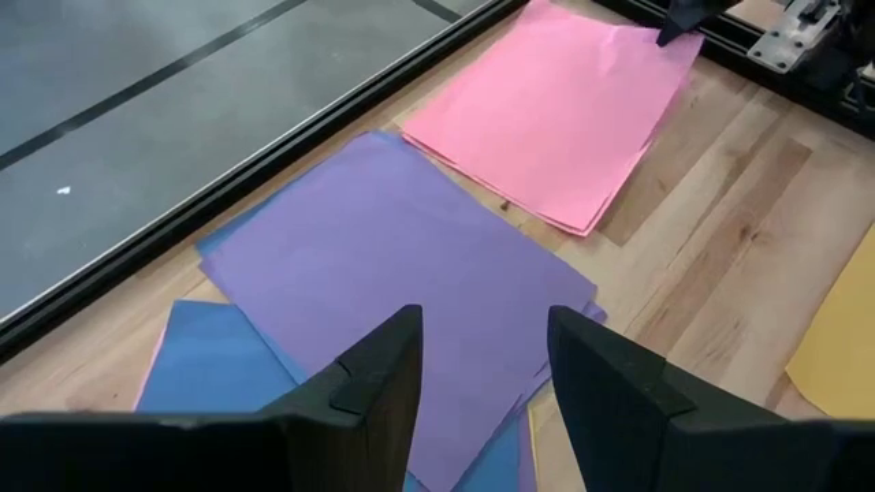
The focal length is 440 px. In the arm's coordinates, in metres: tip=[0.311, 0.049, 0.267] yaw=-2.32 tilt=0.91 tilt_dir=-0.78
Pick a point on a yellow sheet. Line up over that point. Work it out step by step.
Yellow sheet: pixel (830, 368)
Spot straight below the gripper: (445, 462)
Gap right in the image ≈ 0.333 m
Gap up in the image ≈ 0.071 m
Image right, in the arm's axes = (cos(yaw), sin(yaw)) = (cos(-2.32), sin(-2.32)) = (-0.681, -0.732)
Image up, in the arm's axes = (-sin(yaw), cos(yaw)) = (0.732, -0.681)
Move = gap right * image right + gap up * image up = 0.333 * (-0.681, -0.732) + 0.071 * (0.732, -0.681) = (-0.175, -0.292) m
New position = tip + move = (0.311, 0.049) + (-0.175, -0.292) = (0.136, -0.243) m
Distance to move = sqrt((-0.175)^2 + (-0.292)^2) = 0.340 m
Lined up to begin with (within 0.02 m)? 0.340 >= 0.02, so no
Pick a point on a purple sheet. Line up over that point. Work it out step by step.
Purple sheet: pixel (375, 241)
Spot straight below the gripper: (445, 462)
Gap right in the image ≈ -0.069 m
Gap up in the image ≈ 0.198 m
Image right, in the arm's axes = (cos(yaw), sin(yaw)) = (cos(-2.32), sin(-2.32)) = (-0.681, -0.732)
Image up, in the arm's axes = (-sin(yaw), cos(yaw)) = (0.732, -0.681)
Move = gap right * image right + gap up * image up = -0.069 * (-0.681, -0.732) + 0.198 * (0.732, -0.681) = (0.192, -0.084) m
New position = tip + move = (0.311, 0.049) + (0.192, -0.084) = (0.503, -0.035) m
Distance to move = sqrt(0.192^2 + (-0.084)^2) = 0.210 m
Lined up to begin with (within 0.02 m)? 0.210 >= 0.02, so no
